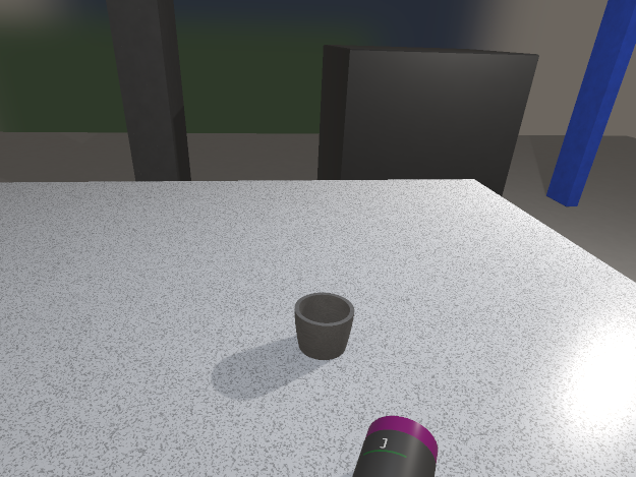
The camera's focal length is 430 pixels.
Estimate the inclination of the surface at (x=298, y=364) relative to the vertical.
about 90°
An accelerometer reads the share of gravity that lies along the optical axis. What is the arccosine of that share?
about 66°
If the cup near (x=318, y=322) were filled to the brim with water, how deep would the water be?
about 4.6 centimetres
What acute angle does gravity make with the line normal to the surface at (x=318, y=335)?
about 85°
